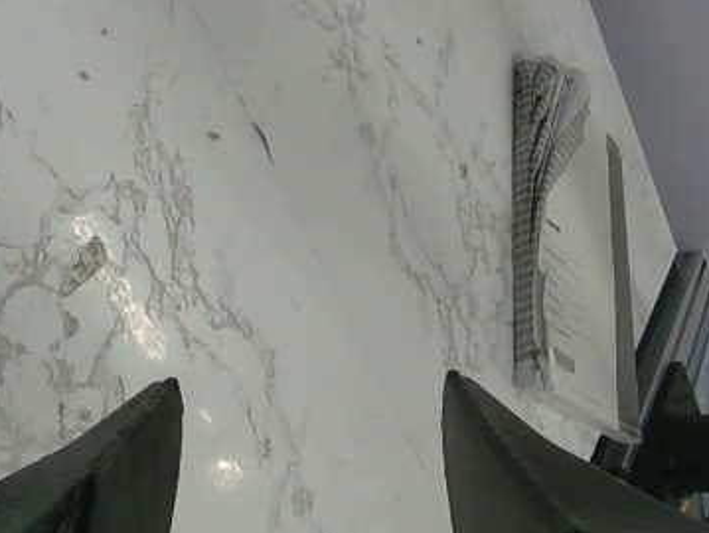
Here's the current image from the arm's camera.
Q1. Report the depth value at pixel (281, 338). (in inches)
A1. 13.0 inches, roughly.

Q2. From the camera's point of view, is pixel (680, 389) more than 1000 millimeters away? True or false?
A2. false

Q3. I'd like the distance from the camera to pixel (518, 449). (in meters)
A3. 0.104 meters from the camera.

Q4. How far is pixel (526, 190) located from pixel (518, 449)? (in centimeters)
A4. Somewhere around 44.2 centimeters.

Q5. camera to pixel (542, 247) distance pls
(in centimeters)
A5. It's 51.6 centimeters away.

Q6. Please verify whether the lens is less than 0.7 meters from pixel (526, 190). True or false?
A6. true

